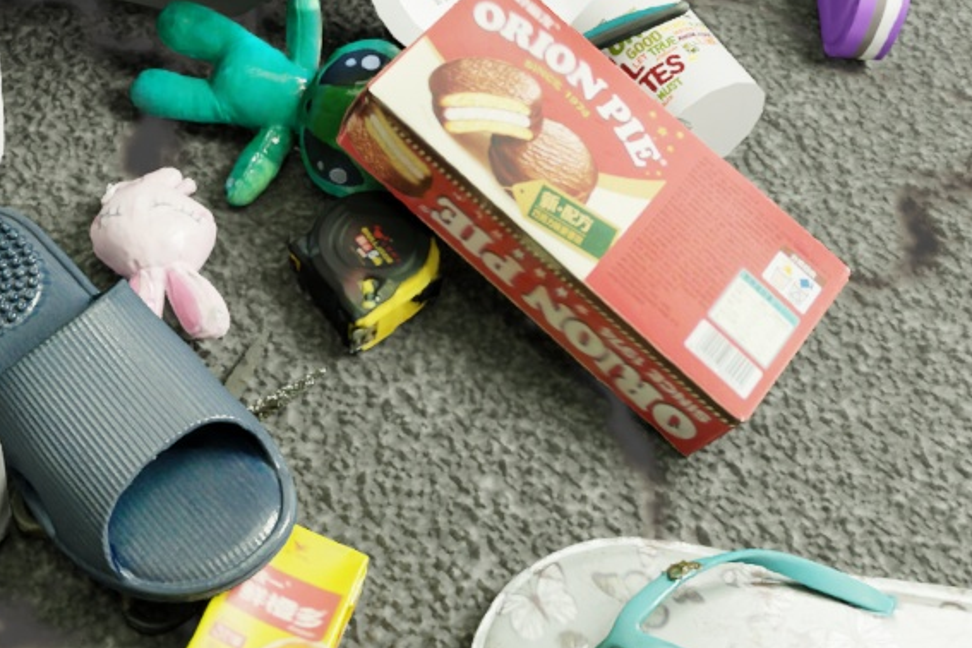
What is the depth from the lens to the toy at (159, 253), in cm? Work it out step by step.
Edge pixels: (187, 177), (189, 338)
Physical size across the view: about 8.1 cm
Size in pixels = sqrt((189 - 187)^2 + (338 - 177)^2) = 161 px
Focal length: about 1570 px
Depth = focal length * physical size / size in pixels = 1570 * 8.1 / 161 = 79.0 cm
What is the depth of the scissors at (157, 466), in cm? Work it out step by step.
Edge pixels: (44, 341), (243, 584)
Physical size across the view: about 14.7 cm
Size in pixels = sqrt((243 - 44)^2 + (584 - 341)^2) = 314 px
Depth = focal length * physical size / size in pixels = 1570 * 14.7 / 314 = 73.5 cm
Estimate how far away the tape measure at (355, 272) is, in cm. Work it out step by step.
Edge pixels: (324, 209), (409, 319)
Physical size across the view: about 7.1 cm
Size in pixels = sqrt((409 - 324)^2 + (319 - 209)^2) = 139 px
Depth = focal length * physical size / size in pixels = 1570 * 7.1 / 139 = 80.2 cm
